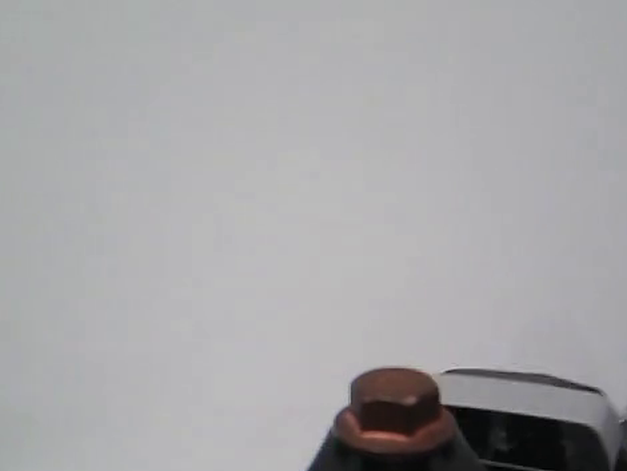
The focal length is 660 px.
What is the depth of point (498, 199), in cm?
67.5
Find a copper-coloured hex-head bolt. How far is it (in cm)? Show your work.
Pixel: (394, 414)
Opposite edges: (394, 368), (394, 454)
Size in the image = 454 - 368 = 86 px
Physical size ≈ 1.3 cm
Distance = focal length × physical size / size in the image = 660 × 1.3 / 86 = 10.0 cm
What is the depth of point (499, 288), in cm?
68.2
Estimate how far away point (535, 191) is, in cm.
67.2
